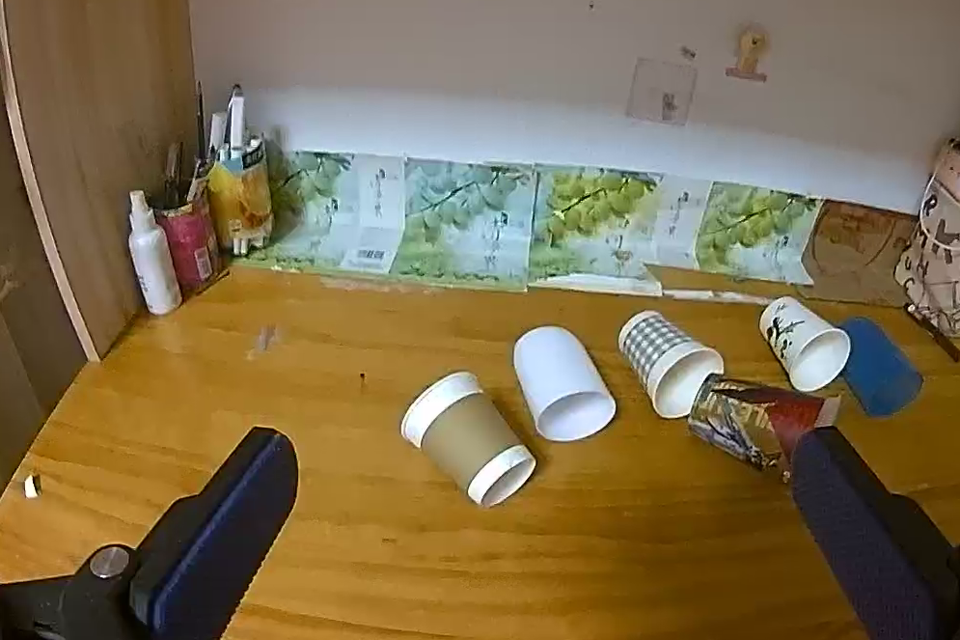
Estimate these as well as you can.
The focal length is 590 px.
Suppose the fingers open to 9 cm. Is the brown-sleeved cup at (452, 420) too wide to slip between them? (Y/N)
N.
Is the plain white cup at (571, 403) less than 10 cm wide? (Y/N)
Y.
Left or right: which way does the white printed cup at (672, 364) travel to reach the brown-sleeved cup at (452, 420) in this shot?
Left.
